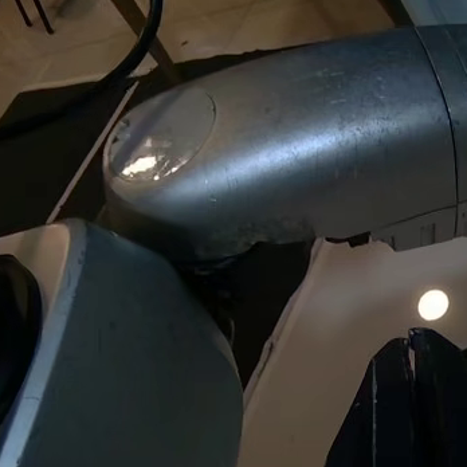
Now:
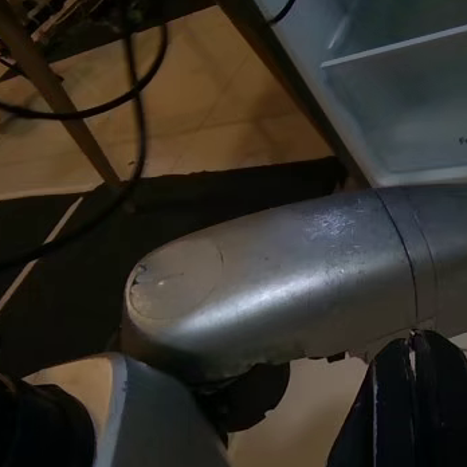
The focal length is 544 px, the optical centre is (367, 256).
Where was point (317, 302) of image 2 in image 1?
[329, 168]
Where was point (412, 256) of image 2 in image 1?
[454, 114]
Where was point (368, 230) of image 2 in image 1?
[399, 77]
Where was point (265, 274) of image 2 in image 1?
[265, 131]
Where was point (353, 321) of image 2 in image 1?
[377, 194]
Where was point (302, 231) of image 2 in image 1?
[315, 78]
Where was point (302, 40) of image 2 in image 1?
out of view
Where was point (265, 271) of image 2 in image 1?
[265, 128]
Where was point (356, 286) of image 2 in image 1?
[379, 149]
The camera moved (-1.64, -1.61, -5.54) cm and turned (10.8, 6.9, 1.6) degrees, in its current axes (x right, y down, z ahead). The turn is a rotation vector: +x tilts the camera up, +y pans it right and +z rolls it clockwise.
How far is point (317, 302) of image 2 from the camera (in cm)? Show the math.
Same point in image 1: (329, 168)
Lens distortion: small
With the camera's turn undone = (329, 168) rotated by (-10.8, -6.9, -1.6) degrees = (262, 273)
Parallax in x = 262 - 317 = -55 px
Pixels from centre = 262 - 367 = -105 px
Depth = (focal length · move right - pixels from centre · move ahead) / parallax = (544 · (-1.64) - (-105) · (-5.54)) / (-55) = (-892.16 - 581.7) / (-55) = -1473.86 / (-55) = 26.8 cm
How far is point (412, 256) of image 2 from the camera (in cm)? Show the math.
Same point in image 1: (454, 114)
Lens distortion: small
With the camera's turn undone = (454, 114) rotated by (-10.8, -6.9, -1.6) degrees = (384, 219)
Parallax in y = 219 - 256 = -37 px
Pixels from centre = 219 - 256 = -37 px
Depth = (focal length · move down - pixels from centre · move ahead) / parallax = (544 · (-1.61) - (-37) · (-5.54)) / (-37) = (-875.84 - 204.98) / (-37) = -1080.82 / (-37) = 29.2 cm
